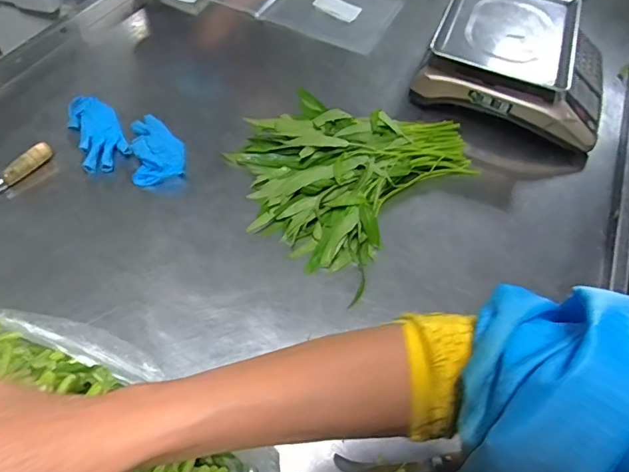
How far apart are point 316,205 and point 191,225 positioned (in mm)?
193

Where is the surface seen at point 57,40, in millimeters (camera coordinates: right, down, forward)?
(-492, -374, 933)

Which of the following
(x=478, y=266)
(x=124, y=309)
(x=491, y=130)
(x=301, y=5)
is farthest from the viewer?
(x=301, y=5)

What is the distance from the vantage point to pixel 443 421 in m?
0.282

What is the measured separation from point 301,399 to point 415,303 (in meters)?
0.447

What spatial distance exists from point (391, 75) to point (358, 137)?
290 millimetres

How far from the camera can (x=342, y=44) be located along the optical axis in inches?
40.45

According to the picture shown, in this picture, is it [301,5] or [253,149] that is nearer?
[253,149]

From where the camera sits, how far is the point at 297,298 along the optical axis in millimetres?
677

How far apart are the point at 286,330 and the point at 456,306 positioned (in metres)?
0.248

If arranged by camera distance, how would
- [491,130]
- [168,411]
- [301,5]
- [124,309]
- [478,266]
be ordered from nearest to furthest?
[168,411], [124,309], [478,266], [491,130], [301,5]

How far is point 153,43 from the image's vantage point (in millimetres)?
1115

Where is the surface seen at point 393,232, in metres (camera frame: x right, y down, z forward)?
(0.123, -0.006, 0.749)

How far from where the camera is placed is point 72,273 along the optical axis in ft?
2.261

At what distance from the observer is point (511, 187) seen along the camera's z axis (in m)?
0.840

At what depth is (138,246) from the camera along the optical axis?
71.6cm

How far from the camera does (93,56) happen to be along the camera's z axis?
95.1 centimetres

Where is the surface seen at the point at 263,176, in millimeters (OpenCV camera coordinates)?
(-82, -95, 782)

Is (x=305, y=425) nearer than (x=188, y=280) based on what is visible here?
Yes

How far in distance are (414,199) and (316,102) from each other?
0.276m

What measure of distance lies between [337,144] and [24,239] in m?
0.491

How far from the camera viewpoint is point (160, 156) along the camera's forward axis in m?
0.773

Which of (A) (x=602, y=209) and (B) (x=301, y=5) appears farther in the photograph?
(B) (x=301, y=5)
